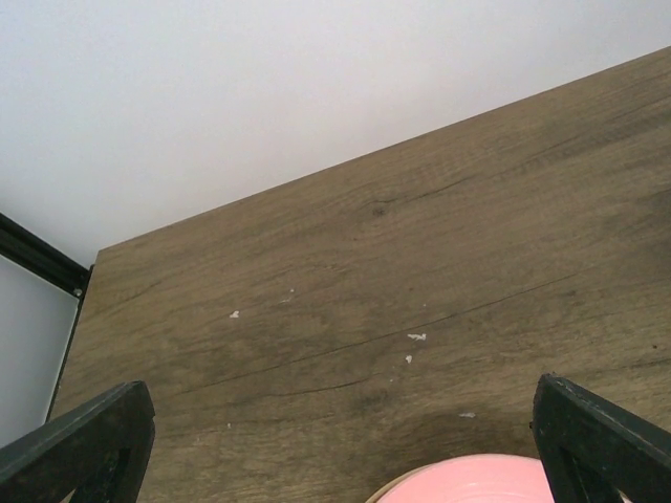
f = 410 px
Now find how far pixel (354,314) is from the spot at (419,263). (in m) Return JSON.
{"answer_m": 0.075}
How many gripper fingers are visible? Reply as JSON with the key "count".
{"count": 2}
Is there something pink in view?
Yes, there is.
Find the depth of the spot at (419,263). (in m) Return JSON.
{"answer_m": 0.375}
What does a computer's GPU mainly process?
Graphics and images
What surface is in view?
It is a brown wood-grain surface next to a plain white wall.
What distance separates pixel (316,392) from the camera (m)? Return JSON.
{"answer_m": 0.338}
